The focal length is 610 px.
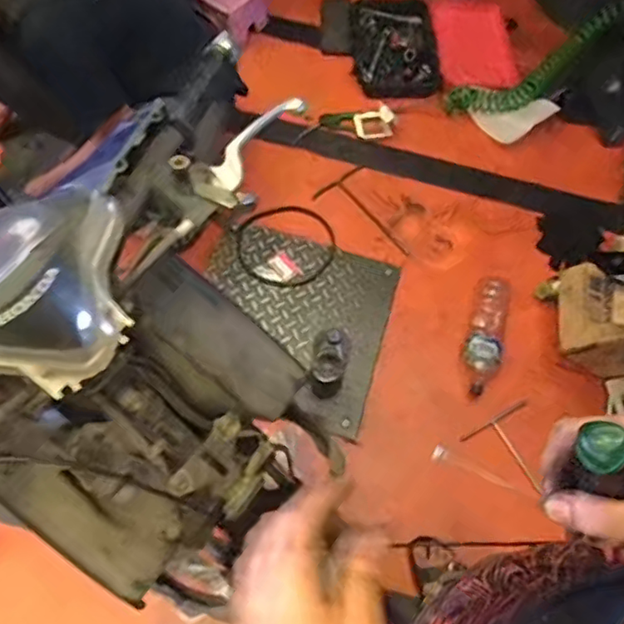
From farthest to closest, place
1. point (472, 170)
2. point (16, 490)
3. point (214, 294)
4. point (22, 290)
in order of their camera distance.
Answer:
point (472, 170)
point (214, 294)
point (16, 490)
point (22, 290)

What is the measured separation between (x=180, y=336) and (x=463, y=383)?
1079 millimetres

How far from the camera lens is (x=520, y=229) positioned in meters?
1.818

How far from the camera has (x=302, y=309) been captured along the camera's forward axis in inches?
65.12

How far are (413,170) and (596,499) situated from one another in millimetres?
1764

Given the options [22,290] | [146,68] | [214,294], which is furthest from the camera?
[146,68]

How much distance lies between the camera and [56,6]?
4.404 feet

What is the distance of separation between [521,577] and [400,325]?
1170mm

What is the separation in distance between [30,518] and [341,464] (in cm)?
39.3

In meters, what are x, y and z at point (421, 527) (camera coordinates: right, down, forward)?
(0.259, 0.511, 1.416)

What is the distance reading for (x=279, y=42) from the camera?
220.0cm

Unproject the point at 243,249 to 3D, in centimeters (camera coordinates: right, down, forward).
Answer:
(-19.3, -17.6, 172.6)

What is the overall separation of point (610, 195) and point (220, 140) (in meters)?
1.256

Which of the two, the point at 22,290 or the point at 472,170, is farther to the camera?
the point at 472,170

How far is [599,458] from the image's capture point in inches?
11.93

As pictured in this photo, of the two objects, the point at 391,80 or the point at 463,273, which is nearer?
the point at 463,273

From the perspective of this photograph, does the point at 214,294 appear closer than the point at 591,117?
Yes

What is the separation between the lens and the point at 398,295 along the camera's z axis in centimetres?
169.1

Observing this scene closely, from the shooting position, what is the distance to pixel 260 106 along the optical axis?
2.087 m

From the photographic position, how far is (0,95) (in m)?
1.532

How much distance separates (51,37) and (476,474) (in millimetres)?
1422

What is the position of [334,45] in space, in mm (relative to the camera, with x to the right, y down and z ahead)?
(74, -885, 2072)

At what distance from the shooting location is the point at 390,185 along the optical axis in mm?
1850
